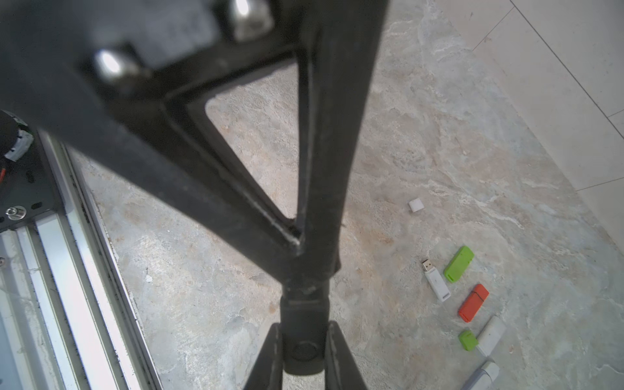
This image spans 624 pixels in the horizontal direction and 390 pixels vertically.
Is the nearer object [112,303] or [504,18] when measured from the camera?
[112,303]

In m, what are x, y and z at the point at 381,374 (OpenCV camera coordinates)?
(0.097, 0.195, 0.272)

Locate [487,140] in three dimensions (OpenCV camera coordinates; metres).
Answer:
(0.335, -0.111, 0.396)

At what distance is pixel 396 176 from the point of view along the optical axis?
34.9cm

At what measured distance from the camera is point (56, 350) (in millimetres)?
227

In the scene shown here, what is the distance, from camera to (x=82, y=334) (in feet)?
0.771

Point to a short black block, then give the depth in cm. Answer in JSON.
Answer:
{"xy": [304, 351], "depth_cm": 8.6}

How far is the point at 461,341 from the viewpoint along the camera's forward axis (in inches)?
11.66

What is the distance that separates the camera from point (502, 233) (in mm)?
353

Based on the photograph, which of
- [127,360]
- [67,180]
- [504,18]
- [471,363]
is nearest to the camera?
[127,360]

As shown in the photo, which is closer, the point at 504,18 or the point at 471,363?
the point at 471,363

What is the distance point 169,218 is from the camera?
0.279 metres

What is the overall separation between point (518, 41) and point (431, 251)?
400 mm

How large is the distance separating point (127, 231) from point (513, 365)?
538mm

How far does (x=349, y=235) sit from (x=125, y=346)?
29.0 centimetres

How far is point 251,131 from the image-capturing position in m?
0.331

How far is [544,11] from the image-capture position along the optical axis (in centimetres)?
36.3

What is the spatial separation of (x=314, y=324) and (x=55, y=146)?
386 mm
